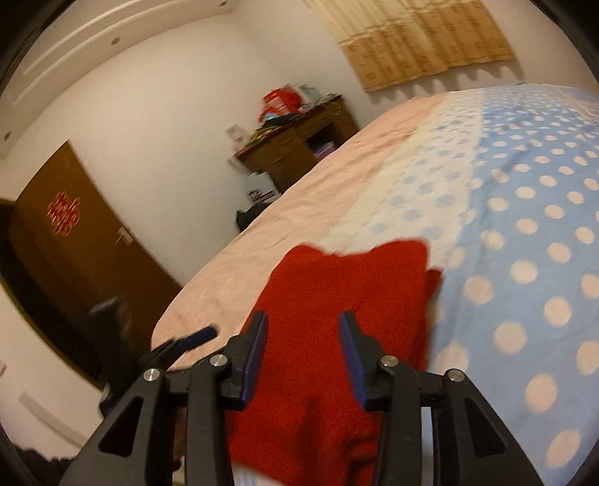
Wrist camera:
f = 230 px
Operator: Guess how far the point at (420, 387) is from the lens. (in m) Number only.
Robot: 0.064
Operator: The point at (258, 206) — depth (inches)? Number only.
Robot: 74.5
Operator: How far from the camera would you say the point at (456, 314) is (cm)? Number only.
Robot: 16.3
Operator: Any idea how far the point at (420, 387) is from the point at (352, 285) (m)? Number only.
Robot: 0.146
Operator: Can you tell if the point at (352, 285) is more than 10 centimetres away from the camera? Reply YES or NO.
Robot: YES
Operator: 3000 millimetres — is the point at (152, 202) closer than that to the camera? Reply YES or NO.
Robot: YES
